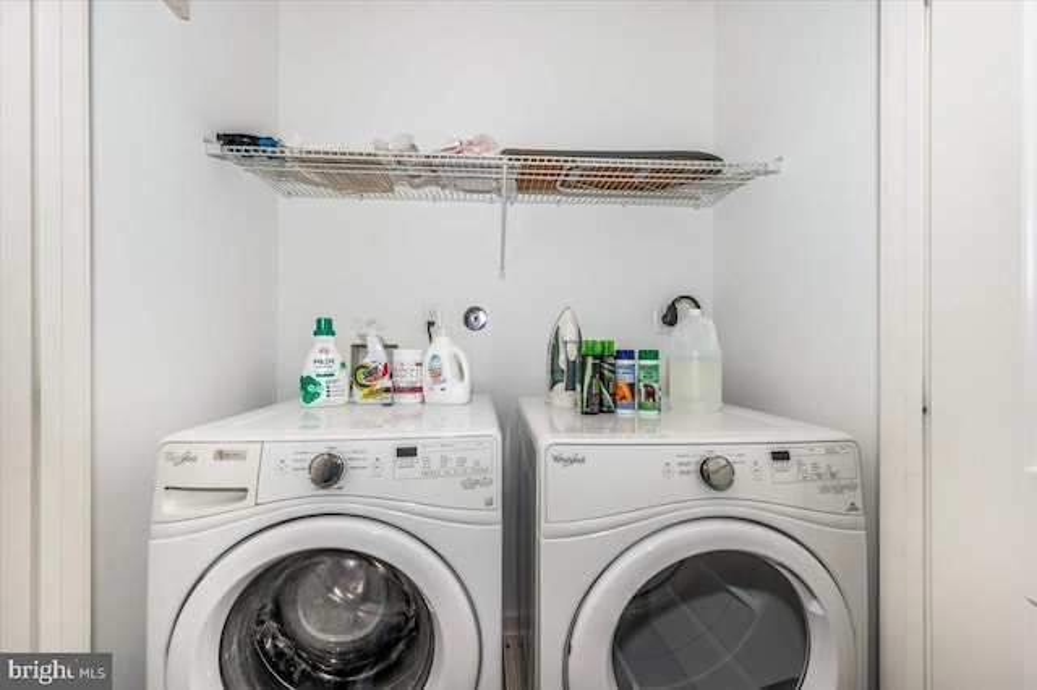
Question: closer one? the dryer control panel at <697, 477> / the white wire shelf
Reply in plain English.
Answer: Between the dryer control panel at <697, 477> and the white wire shelf, the one that comes first in depth is the dryer control panel.

Question: How far does the camera sit from point <1008, 502>? Give it in m. Roughly is fine. Reply in plain English.
Answer: From where the picture was taken, point <1008, 502> is about 0.95 m away.

Question: What's the camera depth reading for point <85, 499>? Give it in m. Roughly is fine. Reply in plain English.
Answer: Measured from the camera, point <85, 499> is 1.08 m away.

Question: Work out how far point <674, 284> is from the camera's viewpoint. Give it in m. Roughly is fine. Reply in plain English.
Answer: The range from the camera to point <674, 284> is 1.86 m.

Question: Give the depth of point <833, 271> relative to the camera. Give it in m. Roughly is fine. Reply in plain English.
Answer: From the viewpoint of this photo, point <833, 271> is 1.30 m away.

Question: Calculate the distance from the dryer control panel at <697, 477> to the white wire shelf at <493, 175>. Give it in m. Roughly is fine. Reply in plain English.
Answer: The estimated distance from the white wire shelf at <493, 175> to the dryer control panel at <697, 477> is 0.95 m.

Question: I'm wondering how far point <85, 499> is from point <833, 271>. Give it in m. Roughly is fine. Reply in plain English.
Answer: Going straight from point <833, 271> to point <85, 499> covers 1.66 m.

